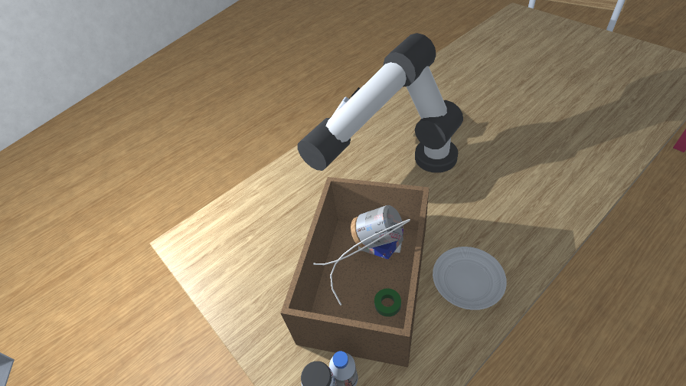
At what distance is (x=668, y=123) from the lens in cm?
130.8

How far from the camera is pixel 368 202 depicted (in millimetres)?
1091

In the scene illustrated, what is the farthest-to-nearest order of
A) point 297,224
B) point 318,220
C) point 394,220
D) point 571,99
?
point 571,99 → point 297,224 → point 318,220 → point 394,220

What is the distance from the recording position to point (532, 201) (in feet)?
3.810

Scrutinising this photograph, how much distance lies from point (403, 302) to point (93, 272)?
5.374ft

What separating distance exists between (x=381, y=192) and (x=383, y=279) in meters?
0.220

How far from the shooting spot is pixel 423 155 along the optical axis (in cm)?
127.8

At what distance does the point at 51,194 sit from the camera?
91.75 inches

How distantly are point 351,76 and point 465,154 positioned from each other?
1670 mm

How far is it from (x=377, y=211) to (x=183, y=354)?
3.876ft

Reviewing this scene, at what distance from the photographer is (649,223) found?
5.964 ft

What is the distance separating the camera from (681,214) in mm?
1830

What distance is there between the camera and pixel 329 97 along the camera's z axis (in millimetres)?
2668

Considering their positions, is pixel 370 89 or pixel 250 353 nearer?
pixel 250 353

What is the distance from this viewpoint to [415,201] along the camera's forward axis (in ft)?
3.422

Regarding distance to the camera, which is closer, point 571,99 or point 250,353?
point 250,353

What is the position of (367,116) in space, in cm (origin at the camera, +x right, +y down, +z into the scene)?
(6.6, -20.3, 109.9)

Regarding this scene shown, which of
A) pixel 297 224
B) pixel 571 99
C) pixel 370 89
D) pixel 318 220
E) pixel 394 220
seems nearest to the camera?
pixel 394 220

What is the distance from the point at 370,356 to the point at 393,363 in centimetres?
5.2

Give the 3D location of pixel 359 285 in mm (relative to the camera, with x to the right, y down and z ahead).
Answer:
(42, 233, 1042)

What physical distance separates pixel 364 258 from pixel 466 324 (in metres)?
0.299

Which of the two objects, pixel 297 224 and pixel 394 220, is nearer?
pixel 394 220

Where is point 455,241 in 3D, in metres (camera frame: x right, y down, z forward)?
(0.300, 0.130, 1.101)
